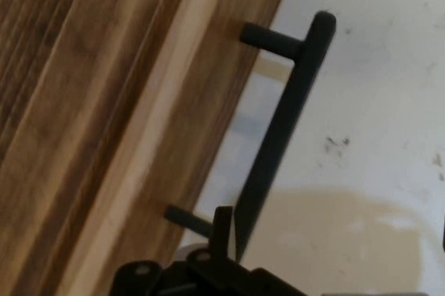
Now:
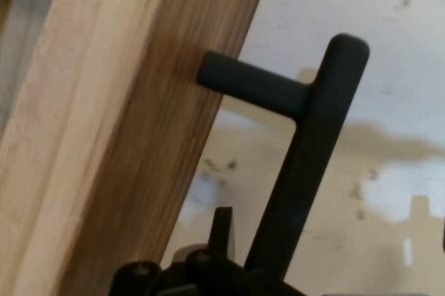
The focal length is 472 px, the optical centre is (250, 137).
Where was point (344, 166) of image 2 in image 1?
[427, 143]
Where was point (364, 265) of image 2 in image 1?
[442, 211]
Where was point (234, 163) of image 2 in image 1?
[348, 140]
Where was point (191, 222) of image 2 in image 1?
[317, 179]
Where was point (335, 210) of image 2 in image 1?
[421, 173]
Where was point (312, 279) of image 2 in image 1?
[404, 220]
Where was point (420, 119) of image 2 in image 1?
out of view
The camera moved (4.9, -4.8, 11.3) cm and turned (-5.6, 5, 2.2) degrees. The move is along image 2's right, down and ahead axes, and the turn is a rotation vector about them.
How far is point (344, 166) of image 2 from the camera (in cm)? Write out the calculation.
Same point in image 1: (427, 143)
Lens distortion: small
Without the rotation = (427, 143) rotated by (5.6, -5, -2.2) degrees = (381, 91)
Disparity in y = 91 - 166 = -75 px
Pixels from centre = 91 - 137 = -46 px
Depth = (focal length · move down - pixels from centre · move ahead) / disparity = (472 · (-4.8) - (-46) · 11.3) / (-75) = (-2265.6 - (-519.8)) / (-75) = -1745.8 / (-75) = 23.3 cm
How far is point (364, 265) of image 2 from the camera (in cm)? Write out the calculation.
Same point in image 1: (442, 211)
Lens distortion: small
Without the rotation = (442, 211) rotated by (5.6, -5, -2.2) degrees = (396, 156)
Disparity in y = 156 - 265 = -109 px
Pixels from centre = 156 - 137 = 19 px
Depth = (focal length · move down - pixels from centre · move ahead) / disparity = (472 · (-4.8) - 19 · 11.3) / (-109) = (-2265.6 - 214.7) / (-109) = -2480.3 / (-109) = 22.8 cm
